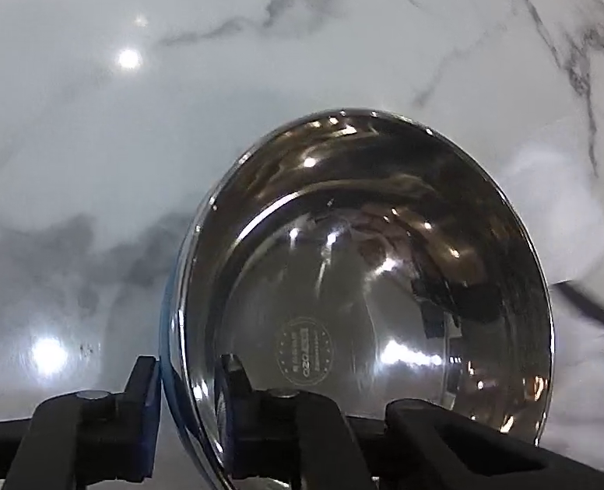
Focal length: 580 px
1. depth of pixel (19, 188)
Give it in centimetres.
The camera is 18.6 cm from pixel (19, 188).
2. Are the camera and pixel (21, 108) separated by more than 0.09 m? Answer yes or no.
Yes.
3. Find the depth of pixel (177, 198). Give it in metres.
Estimated at 0.214 m.
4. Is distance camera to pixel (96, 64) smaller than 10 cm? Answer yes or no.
No.
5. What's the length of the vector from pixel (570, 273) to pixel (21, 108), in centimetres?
About 30.2 cm.
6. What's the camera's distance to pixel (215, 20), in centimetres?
About 24.5 cm.
